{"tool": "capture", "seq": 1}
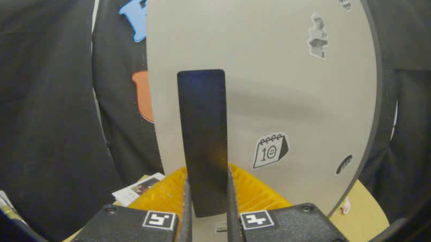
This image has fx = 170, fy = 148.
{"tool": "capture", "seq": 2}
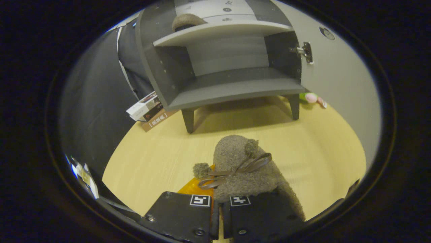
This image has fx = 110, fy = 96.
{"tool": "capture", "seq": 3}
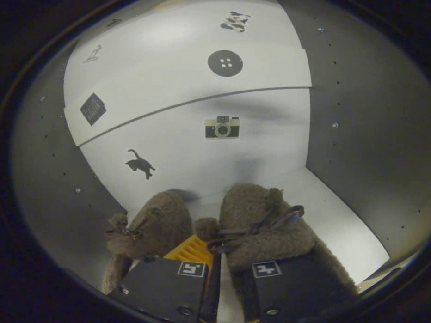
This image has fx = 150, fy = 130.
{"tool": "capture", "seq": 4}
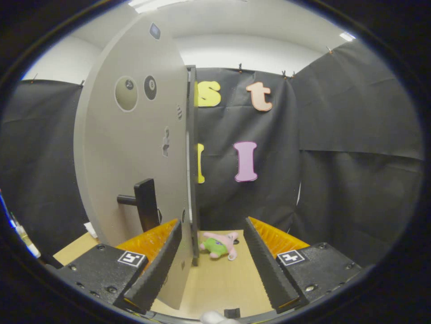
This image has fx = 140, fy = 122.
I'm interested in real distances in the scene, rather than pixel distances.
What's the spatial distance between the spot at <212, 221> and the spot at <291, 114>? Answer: It comes to 42.3 inches.
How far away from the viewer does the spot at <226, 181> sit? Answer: Its depth is about 37.8 inches.
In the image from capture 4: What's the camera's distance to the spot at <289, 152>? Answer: Looks like 36.7 inches.
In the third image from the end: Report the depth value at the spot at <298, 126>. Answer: It's 11.2 inches away.
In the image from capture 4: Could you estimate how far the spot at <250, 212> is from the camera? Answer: About 38.4 inches.
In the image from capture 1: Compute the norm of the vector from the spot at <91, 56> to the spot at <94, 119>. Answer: About 16.9 inches apart.
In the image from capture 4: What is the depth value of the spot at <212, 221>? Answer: 38.6 inches.
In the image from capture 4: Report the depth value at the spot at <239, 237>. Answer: About 30.7 inches.
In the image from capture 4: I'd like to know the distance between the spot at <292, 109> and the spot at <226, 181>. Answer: I'd say 31.2 inches.
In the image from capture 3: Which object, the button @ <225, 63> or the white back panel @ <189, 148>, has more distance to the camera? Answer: The white back panel is further.
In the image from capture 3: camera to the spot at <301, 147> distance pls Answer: Depth: 8.2 inches.
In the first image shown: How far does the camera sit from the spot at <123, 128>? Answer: Depth: 34.2 inches.
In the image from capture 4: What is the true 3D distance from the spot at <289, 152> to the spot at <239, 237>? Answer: Roughly 28.8 inches in a straight line.
